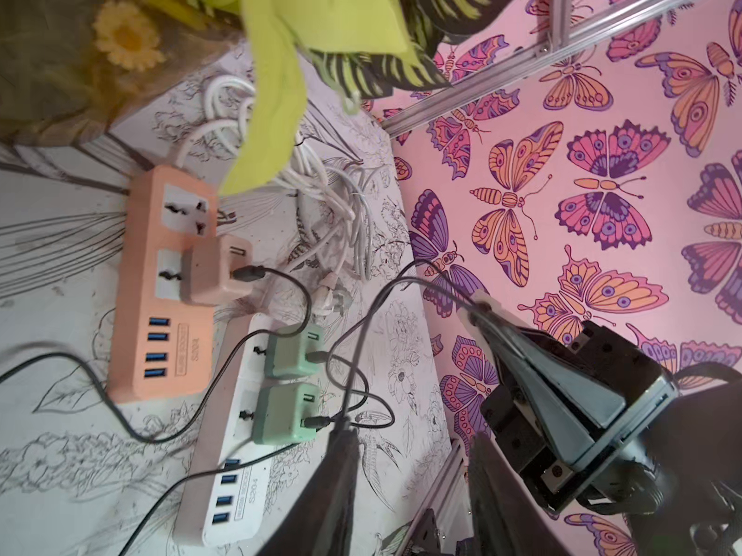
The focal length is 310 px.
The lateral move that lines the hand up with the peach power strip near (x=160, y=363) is 169 mm left.
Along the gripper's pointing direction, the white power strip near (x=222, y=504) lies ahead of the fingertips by 66 mm.
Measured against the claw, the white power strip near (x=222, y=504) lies left.
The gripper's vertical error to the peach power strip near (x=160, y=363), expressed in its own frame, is 56 mm down.
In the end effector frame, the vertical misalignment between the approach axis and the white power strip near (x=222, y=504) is 150 mm down.
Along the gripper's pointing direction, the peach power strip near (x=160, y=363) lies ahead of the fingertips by 97 mm.
